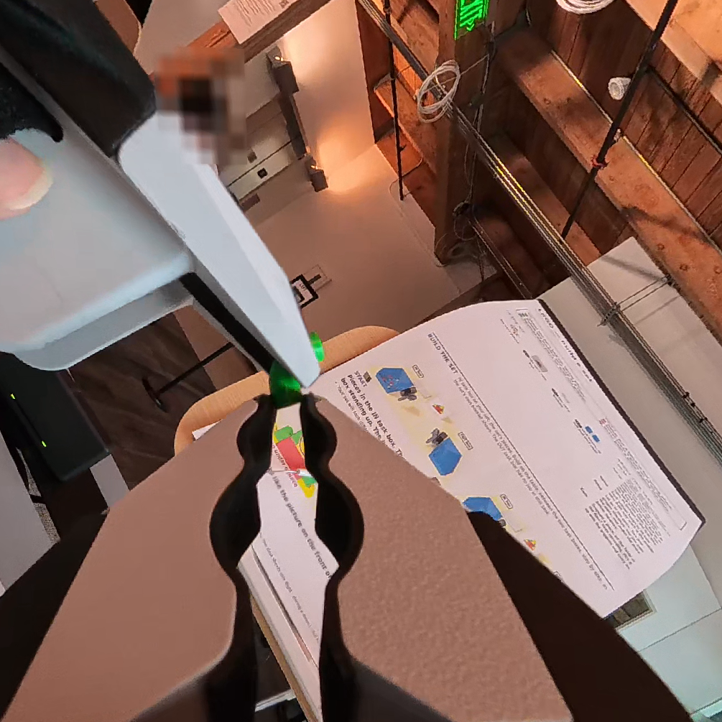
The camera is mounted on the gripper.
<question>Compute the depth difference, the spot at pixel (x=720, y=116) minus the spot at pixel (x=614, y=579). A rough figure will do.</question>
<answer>Roughly 126 in</answer>
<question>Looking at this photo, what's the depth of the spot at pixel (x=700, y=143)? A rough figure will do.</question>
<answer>Roughly 153 in</answer>
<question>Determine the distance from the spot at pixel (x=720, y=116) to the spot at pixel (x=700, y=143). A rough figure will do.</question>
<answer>Roughly 9 in</answer>
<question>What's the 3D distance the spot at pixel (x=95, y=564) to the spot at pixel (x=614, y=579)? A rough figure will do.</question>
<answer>Roughly 19 in</answer>
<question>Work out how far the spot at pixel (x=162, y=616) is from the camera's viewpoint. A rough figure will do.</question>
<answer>Roughly 3 in</answer>
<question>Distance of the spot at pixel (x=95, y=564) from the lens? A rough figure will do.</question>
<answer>Roughly 3 in</answer>
